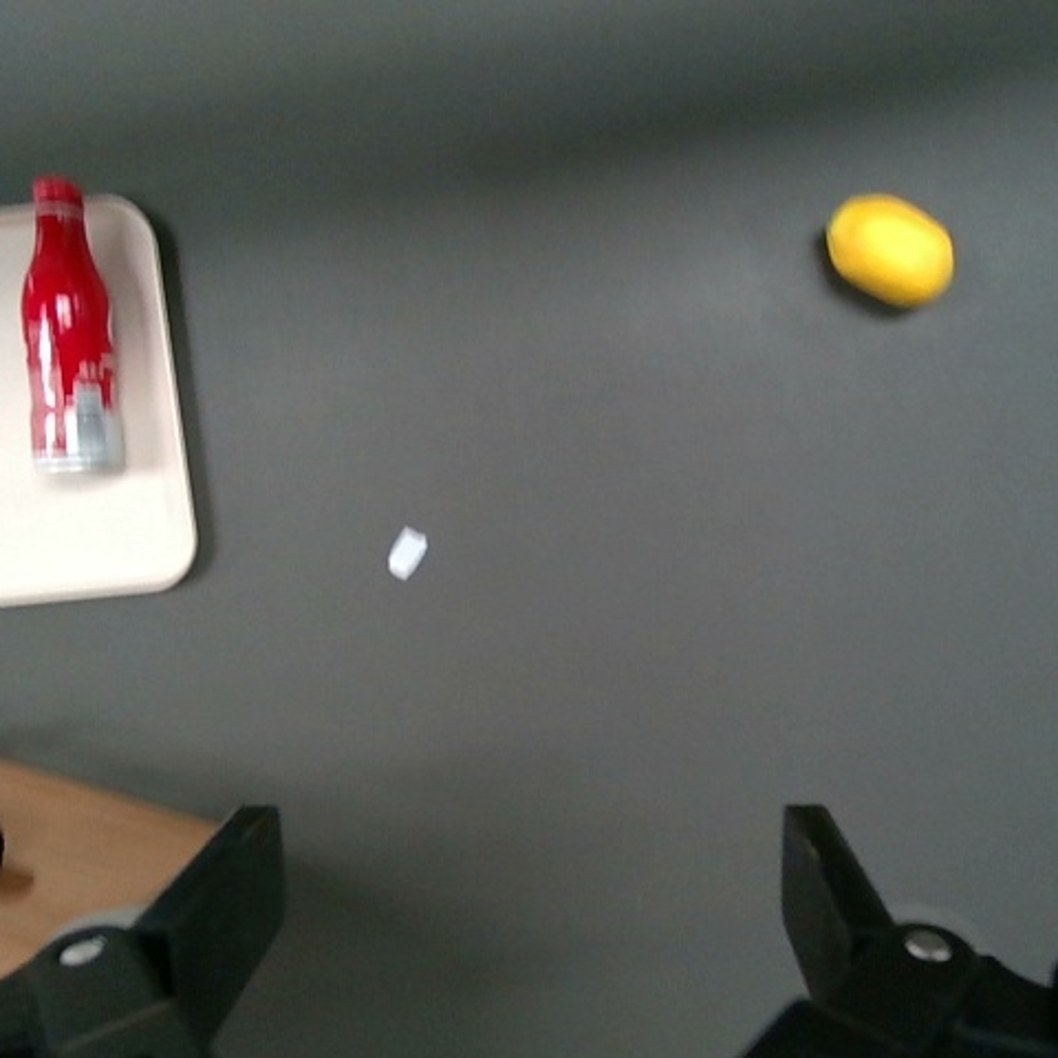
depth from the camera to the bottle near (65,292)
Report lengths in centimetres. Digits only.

56.1

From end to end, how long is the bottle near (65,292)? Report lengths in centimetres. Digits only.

19.9

